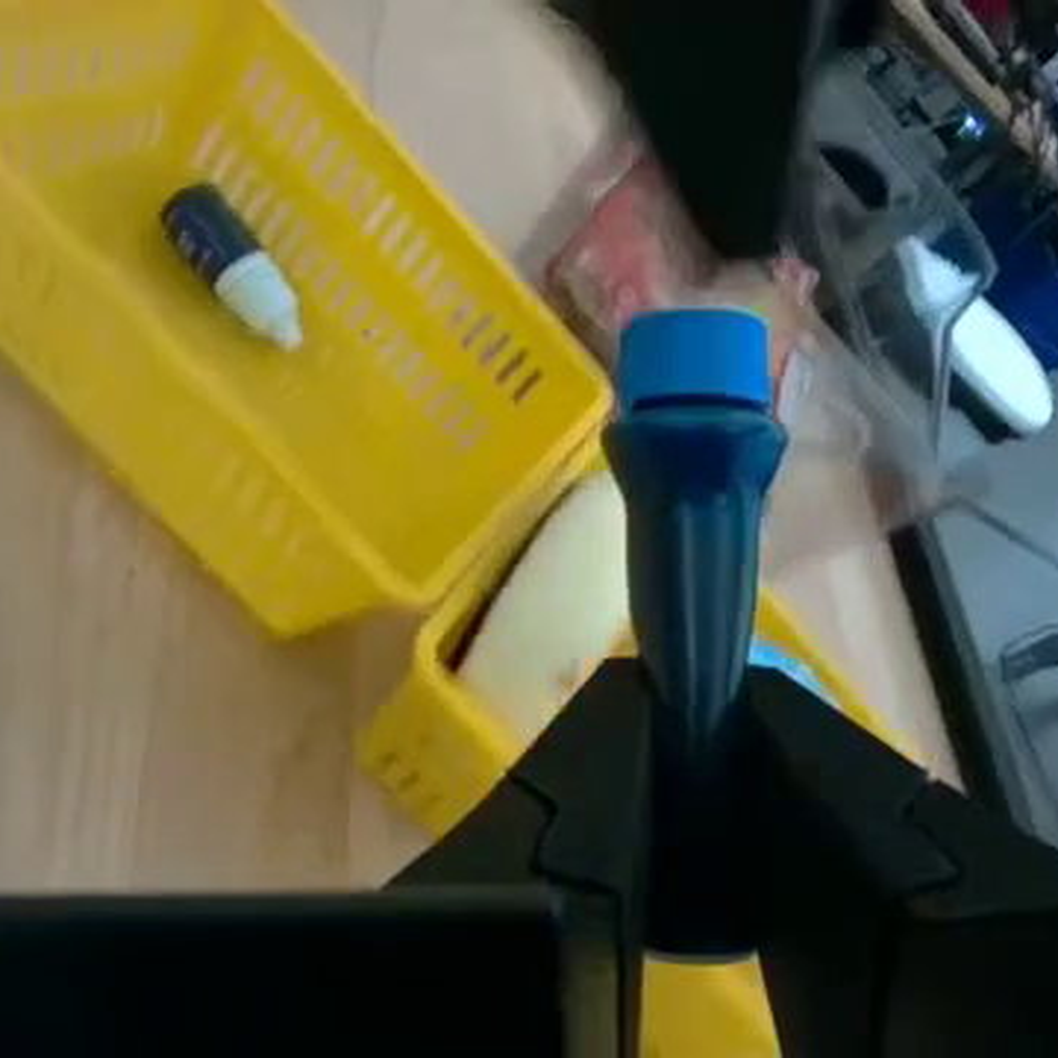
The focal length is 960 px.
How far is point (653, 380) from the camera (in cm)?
9.4
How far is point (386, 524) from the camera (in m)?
0.265
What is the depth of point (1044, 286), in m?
2.765
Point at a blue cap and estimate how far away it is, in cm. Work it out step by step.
Location: (692, 351)
Opposite edges: (618, 360), (767, 357)
Apparent size = √((767 − 618)² + (360 − 357)²) = 149 px
Real size ≈ 1.5 cm
Distance = focal length × real size / apparent size = 960 × 1.5 / 149 = 9.7 cm
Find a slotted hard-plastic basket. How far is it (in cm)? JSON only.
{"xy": [333, 459], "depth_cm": 26.4}
